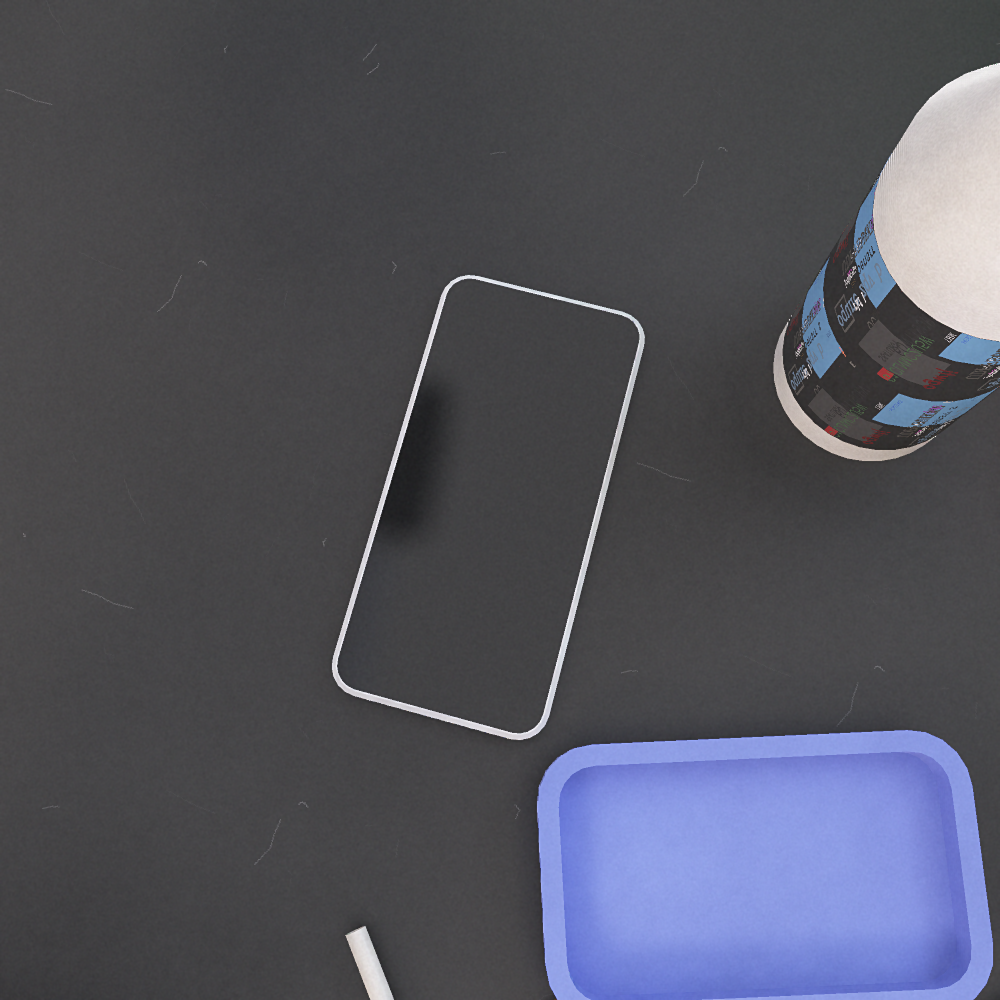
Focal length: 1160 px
what is distance of the tray at 763,870 to the camera Roughly 36.9 centimetres.
What is the distance between the camera and the spot at 868,882? Maybe 36.8 centimetres.
From the camera, how far is the spot at 360,639? The spot at 360,639 sits about 38.4 centimetres away.
Distance from the spot at 837,568 to the phone at 490,508? approx 12.0 centimetres
